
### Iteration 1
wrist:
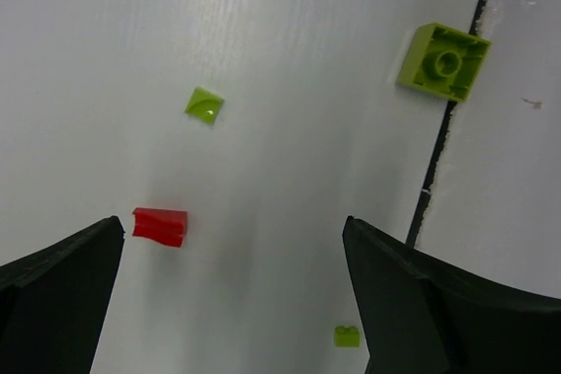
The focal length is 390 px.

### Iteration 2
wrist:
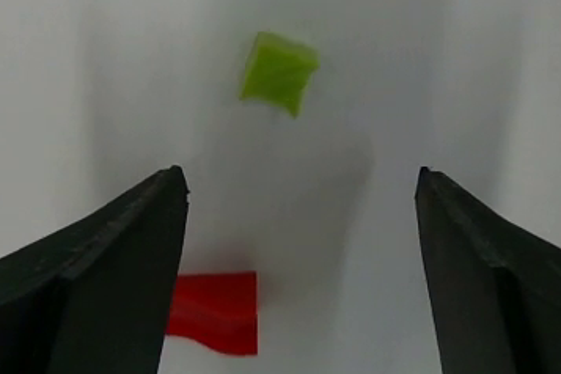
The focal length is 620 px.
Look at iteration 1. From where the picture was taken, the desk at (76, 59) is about 0.215 m away.
